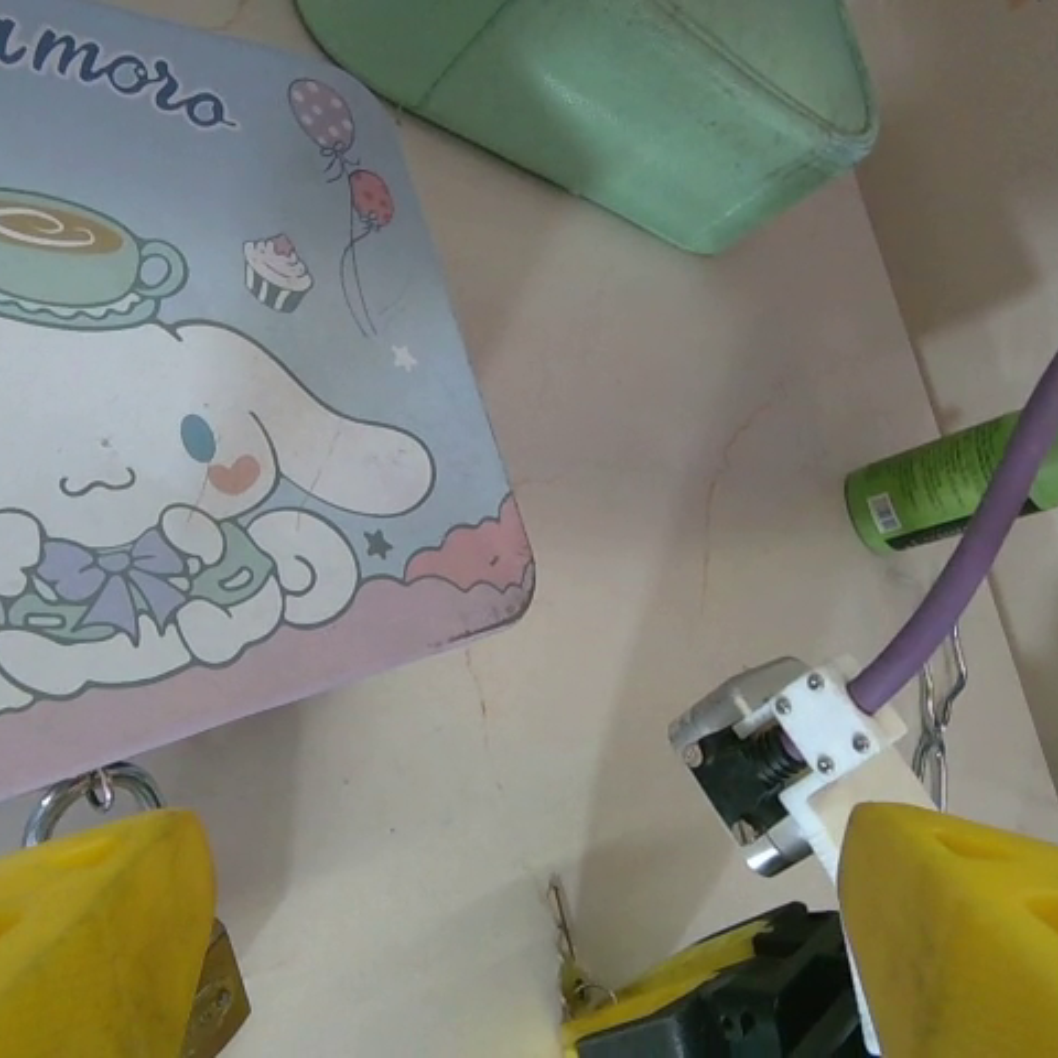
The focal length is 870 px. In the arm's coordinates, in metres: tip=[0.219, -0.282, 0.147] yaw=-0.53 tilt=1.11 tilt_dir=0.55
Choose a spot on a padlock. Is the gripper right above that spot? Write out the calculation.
Padlock: at (223, 1001)
Spot straight below the gripper: (278, 872)
Offset right in the image: about 0.021 m, ignoring height (the point only appears left of the landing spot because of the viewpoint)
Offset up in the image: about -0.020 m
Image right, in the arm's axes = (cos(yaw), sin(yaw)) = (cos(-0.53), sin(-0.53)) = (0.863, -0.506)
Image up, in the arm's axes = (-sin(yaw), cos(yaw)) = (0.506, 0.863)
Move = offset right * image right + offset up * image up = 0.021 * (0.863, -0.506) + (-0.020) * (0.506, 0.863) = (0.008, -0.028) m
Goal = tip + move = (0.219, -0.282) + (0.008, -0.028) = (0.227, -0.310) m
Length of the move = sqrt(0.008^2 + (-0.028)^2) = 0.029 m
Lined up (within 0.02 m)? 0.029 >= 0.02, so no
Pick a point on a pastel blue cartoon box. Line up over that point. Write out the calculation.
Pastel blue cartoon box: at (153, 474)
Spot straight below the gripper: (278, 872)
Offset right in the image: about -0.029 m
Offset up in the image: about 0.058 m
Image right, in the arm's axes = (cos(yaw), sin(yaw)) = (cos(-0.53), sin(-0.53)) = (0.863, -0.506)
Image up, in the arm's axes = (-sin(yaw), cos(yaw)) = (0.506, 0.863)
Move = offset right * image right + offset up * image up = -0.029 * (0.863, -0.506) + 0.058 * (0.506, 0.863) = (0.004, 0.065) m
Goal = tip + move = (0.219, -0.282) + (0.004, 0.065) = (0.223, -0.217) m
Length of the move = sqrt(0.004^2 + 0.065^2) = 0.065 m
Lined up already (within 0.02 m)? 0.065 >= 0.02, so no
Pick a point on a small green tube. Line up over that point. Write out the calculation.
Small green tube: at (918, 497)
Spot straight below the gripper: (278, 872)
Offset right in the image: about 0.339 m
Offset up in the image: about 0.188 m
Image right, in the arm's axes = (cos(yaw), sin(yaw)) = (cos(-0.53), sin(-0.53)) = (0.863, -0.506)
Image up, in the arm's axes = (-sin(yaw), cos(yaw)) = (0.506, 0.863)
Move = offset right * image right + offset up * image up = 0.339 * (0.863, -0.506) + 0.188 * (0.506, 0.863) = (0.388, -0.009) m
Goal = tip + move = (0.219, -0.282) + (0.388, -0.009) = (0.607, -0.291) m
Length of the move = sqrt(0.388^2 + (-0.009)^2) = 0.388 m
Lined up already (within 0.02 m)? 0.388 >= 0.02, so no
